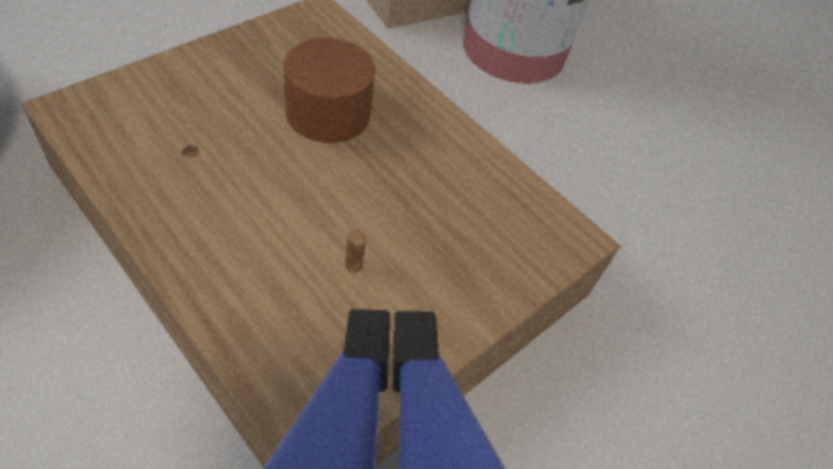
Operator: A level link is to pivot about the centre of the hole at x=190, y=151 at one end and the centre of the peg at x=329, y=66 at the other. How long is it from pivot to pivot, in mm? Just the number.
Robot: 48
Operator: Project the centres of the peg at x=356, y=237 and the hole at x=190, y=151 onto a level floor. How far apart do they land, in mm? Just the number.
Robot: 66
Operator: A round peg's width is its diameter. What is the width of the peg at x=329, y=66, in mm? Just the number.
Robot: 29
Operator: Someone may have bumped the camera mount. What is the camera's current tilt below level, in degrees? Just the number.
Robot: 52
